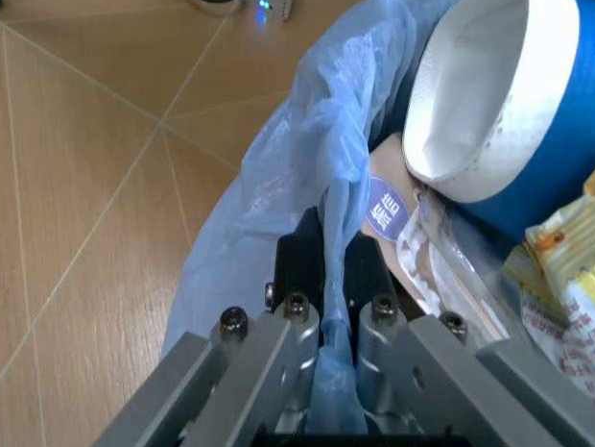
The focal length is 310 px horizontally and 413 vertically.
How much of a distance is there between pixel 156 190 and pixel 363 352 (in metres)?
0.30

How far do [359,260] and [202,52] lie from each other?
38.1cm

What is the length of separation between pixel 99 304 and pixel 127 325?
30 mm

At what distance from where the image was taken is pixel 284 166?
0.489ft

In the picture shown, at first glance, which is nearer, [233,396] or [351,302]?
[233,396]

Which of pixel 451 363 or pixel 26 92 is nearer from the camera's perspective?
pixel 451 363

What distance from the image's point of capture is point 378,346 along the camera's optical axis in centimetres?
8.7

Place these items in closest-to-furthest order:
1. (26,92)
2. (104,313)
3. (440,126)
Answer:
(440,126) → (104,313) → (26,92)

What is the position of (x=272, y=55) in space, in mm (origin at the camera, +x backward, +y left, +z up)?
(-441, 35, 177)

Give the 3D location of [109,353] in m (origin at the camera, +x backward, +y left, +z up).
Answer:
(-0.279, 0.169, -0.087)

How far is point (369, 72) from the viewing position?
12.5cm

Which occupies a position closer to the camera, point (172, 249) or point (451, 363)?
point (451, 363)

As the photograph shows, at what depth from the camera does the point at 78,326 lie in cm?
27.9

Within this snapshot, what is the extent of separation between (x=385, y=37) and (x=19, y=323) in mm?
335

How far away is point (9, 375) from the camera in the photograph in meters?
0.26

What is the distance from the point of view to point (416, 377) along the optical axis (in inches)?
3.05

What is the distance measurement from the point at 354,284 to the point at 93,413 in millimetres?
271

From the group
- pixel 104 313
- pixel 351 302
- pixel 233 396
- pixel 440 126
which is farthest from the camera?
pixel 104 313

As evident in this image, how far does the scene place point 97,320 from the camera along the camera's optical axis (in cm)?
28.5

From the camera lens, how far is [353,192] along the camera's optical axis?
0.11 meters

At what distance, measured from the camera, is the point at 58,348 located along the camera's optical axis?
27.0cm

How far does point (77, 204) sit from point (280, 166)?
0.27 m

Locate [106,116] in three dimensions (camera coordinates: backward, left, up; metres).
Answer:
(-0.351, 0.216, 0.090)
